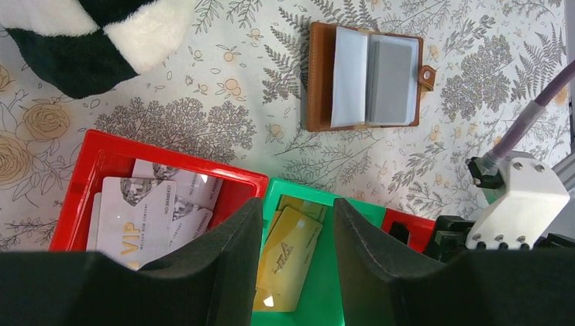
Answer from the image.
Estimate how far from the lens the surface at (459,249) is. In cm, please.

23.6cm.

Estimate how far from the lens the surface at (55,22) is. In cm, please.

18.2cm.

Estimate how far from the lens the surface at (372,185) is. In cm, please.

39.3cm.

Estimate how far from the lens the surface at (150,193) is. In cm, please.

27.9cm.

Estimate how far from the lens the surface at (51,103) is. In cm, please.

25.1cm.

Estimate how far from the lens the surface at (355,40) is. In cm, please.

32.9cm.

